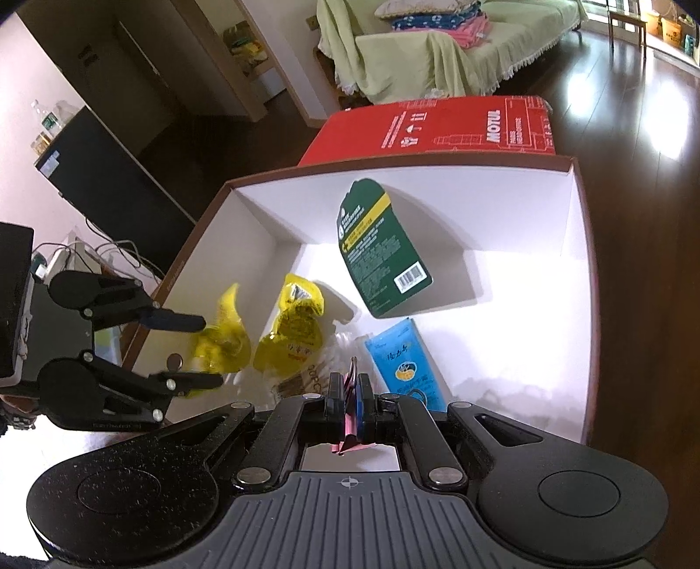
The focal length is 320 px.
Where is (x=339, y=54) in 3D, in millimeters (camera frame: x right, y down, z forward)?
(-49, -1239, 1286)

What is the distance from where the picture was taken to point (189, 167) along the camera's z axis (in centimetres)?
247.6

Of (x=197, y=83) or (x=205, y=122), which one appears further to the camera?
(x=205, y=122)

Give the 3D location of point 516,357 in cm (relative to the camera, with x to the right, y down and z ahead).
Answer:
(13.5, 4.4, 23.9)

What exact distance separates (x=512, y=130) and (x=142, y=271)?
1364mm

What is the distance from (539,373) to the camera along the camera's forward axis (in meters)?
0.223

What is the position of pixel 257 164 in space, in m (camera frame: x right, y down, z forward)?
(-0.612, -0.914, 1.969)

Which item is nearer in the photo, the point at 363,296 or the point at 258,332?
the point at 363,296

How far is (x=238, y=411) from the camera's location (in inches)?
3.34

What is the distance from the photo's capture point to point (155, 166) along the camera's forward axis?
3006mm

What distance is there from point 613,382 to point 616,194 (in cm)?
79.5

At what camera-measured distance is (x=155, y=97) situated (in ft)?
9.881

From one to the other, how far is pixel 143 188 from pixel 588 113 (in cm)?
222.6

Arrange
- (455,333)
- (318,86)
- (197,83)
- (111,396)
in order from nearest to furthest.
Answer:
1. (111,396)
2. (455,333)
3. (318,86)
4. (197,83)

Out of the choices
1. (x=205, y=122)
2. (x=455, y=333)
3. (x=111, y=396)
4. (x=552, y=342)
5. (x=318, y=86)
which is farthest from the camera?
(x=205, y=122)

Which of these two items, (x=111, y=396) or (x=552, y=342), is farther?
(x=552, y=342)

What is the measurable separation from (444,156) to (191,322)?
243mm

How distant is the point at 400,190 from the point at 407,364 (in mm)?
146

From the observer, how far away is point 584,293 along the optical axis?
150mm

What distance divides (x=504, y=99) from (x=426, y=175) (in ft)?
1.121

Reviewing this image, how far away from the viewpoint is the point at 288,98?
2479mm

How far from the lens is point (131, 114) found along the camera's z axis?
2.943m

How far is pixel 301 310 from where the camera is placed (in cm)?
31.3
